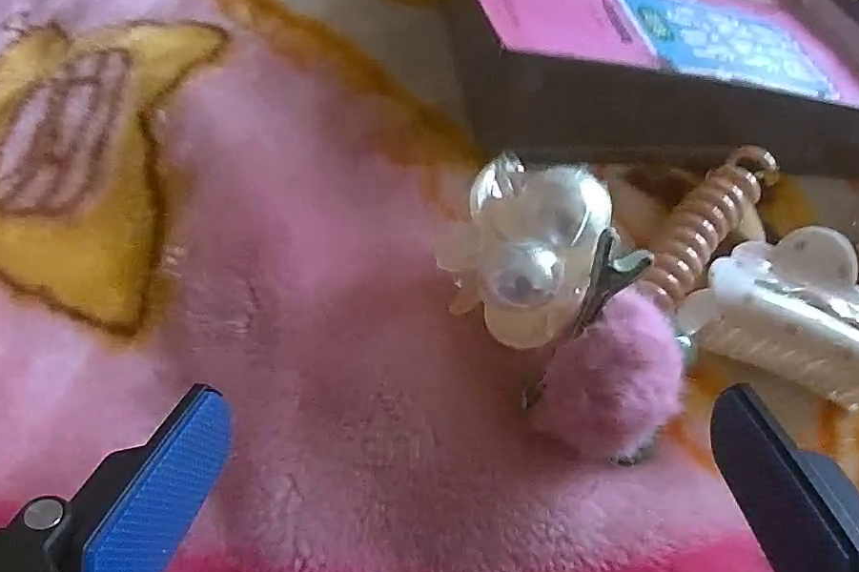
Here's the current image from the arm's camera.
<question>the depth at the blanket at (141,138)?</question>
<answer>173 mm</answer>
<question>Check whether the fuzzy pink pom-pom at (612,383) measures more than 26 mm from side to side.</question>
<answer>yep</answer>
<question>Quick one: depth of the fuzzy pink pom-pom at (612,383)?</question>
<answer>119 mm</answer>
